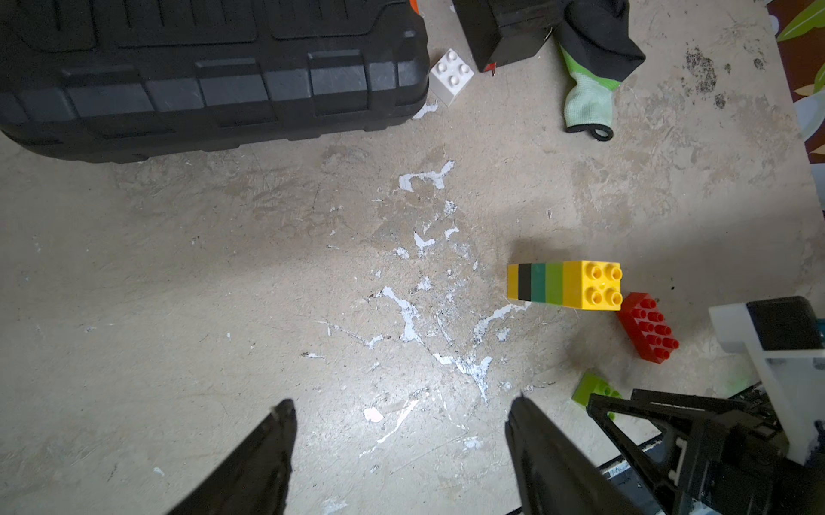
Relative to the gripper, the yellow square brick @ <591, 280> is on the right.
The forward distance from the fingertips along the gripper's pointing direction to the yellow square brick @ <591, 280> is 10.7 cm.
